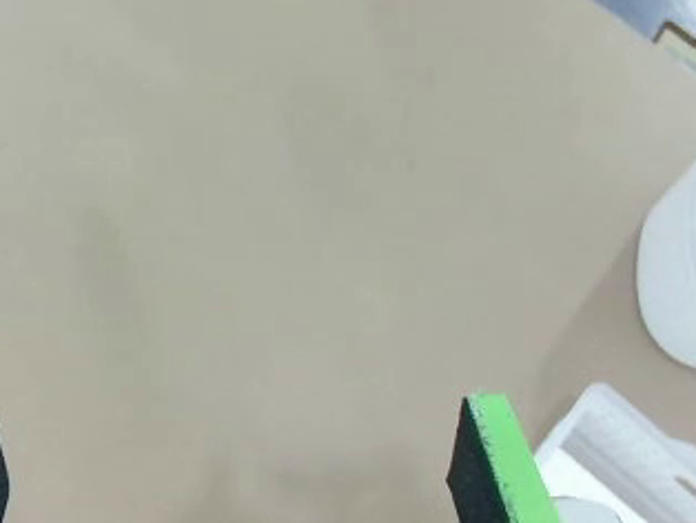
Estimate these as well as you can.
<question>Who is nearer to the camera, the spot at (575, 309) or the spot at (615, 413)?</question>
<answer>the spot at (615, 413)</answer>
<question>What is the direct line distance between the spot at (497, 275) and the spot at (191, 513)?</question>
<answer>Approximately 24.7 centimetres.</answer>
<question>Camera-wise, the spot at (637, 7) or the spot at (493, 340), which is closer?</question>
<answer>The nearer one is the spot at (493, 340).</answer>
<question>Tell me the distance from the viewpoint to the spot at (515, 293).</question>
<answer>Roughly 52.5 centimetres.</answer>
